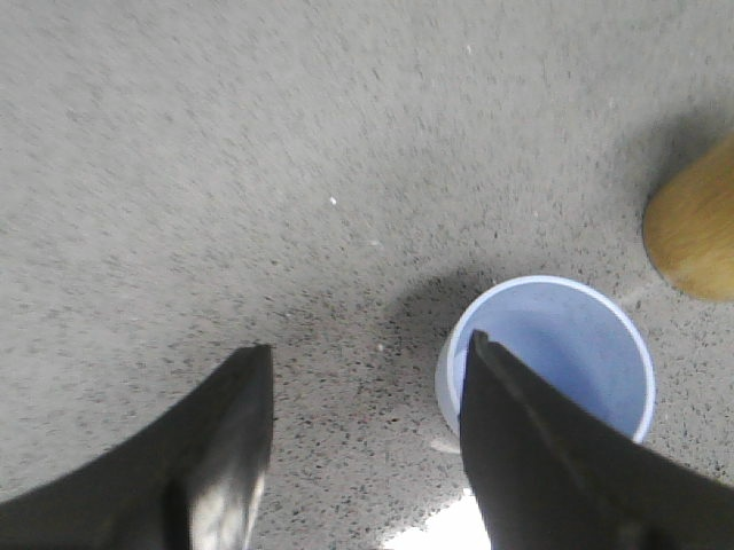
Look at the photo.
Of the pair point [487, 398] and point [295, 336], the one farther out is point [295, 336].
From where the picture was taken, point [640, 196] is about 35.2 cm away.
From where the picture was taken, point [617, 28] is about 38.6 cm away.
The direct distance between point [91, 458] and point [460, 298] works out to 21.7 cm.
From where the picture was taken, point [460, 298] is about 32.9 cm away.
Relative to the camera, point [91, 458] sits at a depth of 29.6 cm.
